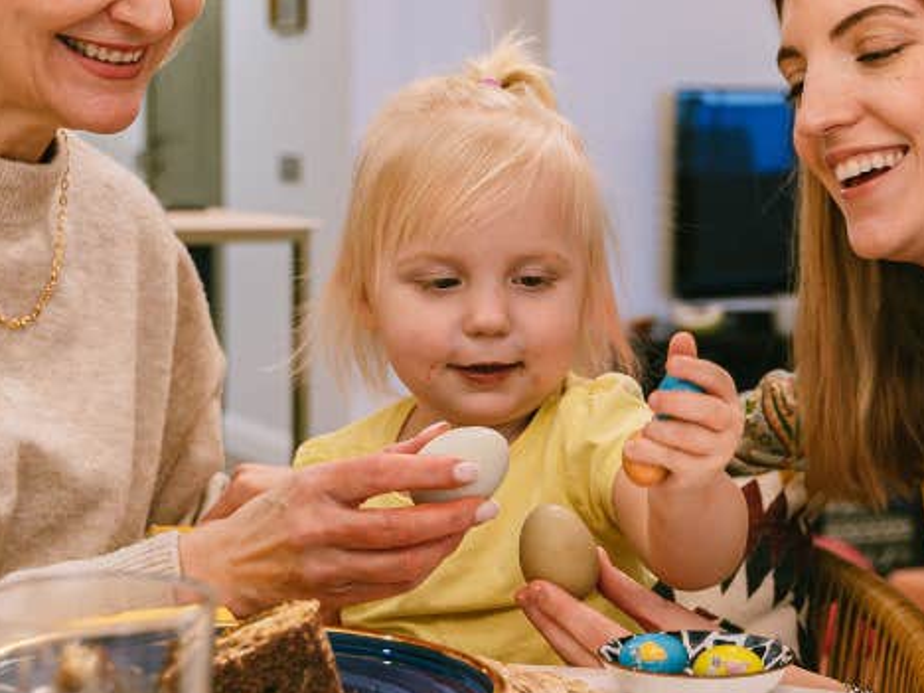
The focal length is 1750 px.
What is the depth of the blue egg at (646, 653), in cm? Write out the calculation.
Opposite edges: (614, 651), (688, 654)
Real size ~ 4.7 cm
Apparent size = sqrt((688 - 614)**2 + (654 - 651)**2) = 74 px
Depth = focal length * real size / apparent size = 1750 * 4.7 / 74 = 111.1 cm
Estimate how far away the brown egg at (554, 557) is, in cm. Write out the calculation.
Opposite edges: (560, 505), (560, 588)
Real size ~ 7.3 cm
Apparent size = 588 - 505 = 83 px
Depth = focal length * real size / apparent size = 1750 * 7.3 / 83 = 153.9 cm
